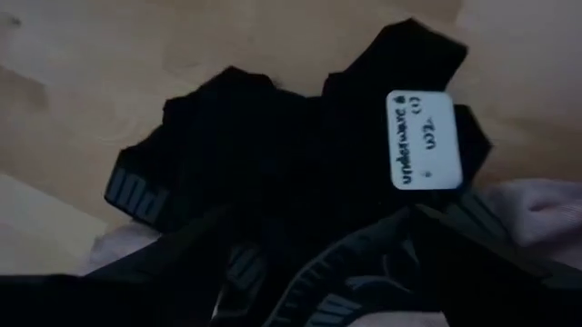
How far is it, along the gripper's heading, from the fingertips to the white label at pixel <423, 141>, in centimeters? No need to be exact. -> 4 cm
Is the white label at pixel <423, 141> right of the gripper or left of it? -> right
